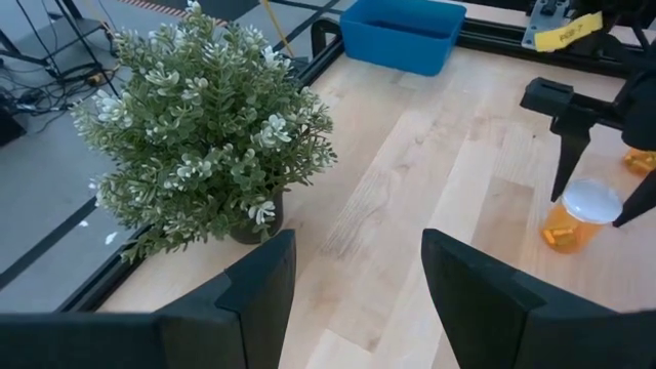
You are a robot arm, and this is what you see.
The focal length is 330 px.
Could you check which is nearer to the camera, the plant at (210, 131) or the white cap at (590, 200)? The plant is the nearer one.
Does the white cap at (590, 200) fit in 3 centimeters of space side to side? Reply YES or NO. NO
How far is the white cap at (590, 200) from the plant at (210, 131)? Best guess: 32.5 centimeters.
